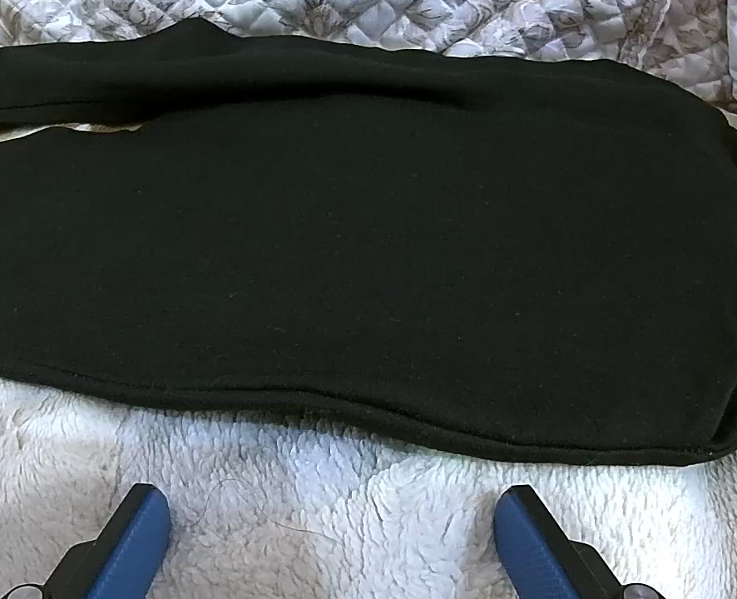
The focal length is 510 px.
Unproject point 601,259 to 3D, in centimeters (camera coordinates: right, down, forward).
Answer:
(8.1, -1.5, 16.6)

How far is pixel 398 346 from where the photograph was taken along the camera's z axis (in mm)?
136

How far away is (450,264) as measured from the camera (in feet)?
0.533

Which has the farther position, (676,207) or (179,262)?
(676,207)

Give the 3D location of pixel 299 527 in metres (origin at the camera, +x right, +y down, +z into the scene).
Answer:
(-0.015, 0.051, 0.106)

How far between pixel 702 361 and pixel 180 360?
0.154m

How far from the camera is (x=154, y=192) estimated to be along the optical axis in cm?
19.5

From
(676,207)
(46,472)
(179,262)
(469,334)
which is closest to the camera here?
(46,472)

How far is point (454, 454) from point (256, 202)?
4.64 inches

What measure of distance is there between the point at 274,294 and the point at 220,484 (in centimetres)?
6.0

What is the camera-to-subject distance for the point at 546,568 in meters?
0.080

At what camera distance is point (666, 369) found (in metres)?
0.131

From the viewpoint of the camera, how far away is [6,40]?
39.1 cm

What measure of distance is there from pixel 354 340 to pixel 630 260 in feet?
0.343

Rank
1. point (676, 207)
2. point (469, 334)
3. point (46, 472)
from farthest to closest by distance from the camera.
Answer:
point (676, 207), point (469, 334), point (46, 472)

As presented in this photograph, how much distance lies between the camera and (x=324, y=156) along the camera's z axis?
0.700ft

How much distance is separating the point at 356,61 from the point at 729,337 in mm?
226

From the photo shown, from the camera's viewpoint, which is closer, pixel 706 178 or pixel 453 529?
pixel 453 529

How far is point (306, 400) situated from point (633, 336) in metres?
0.099

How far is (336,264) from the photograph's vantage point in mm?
162

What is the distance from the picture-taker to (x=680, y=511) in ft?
0.372

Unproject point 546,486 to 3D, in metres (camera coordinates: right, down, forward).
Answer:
(0.045, 0.045, 0.116)

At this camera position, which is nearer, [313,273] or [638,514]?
[638,514]
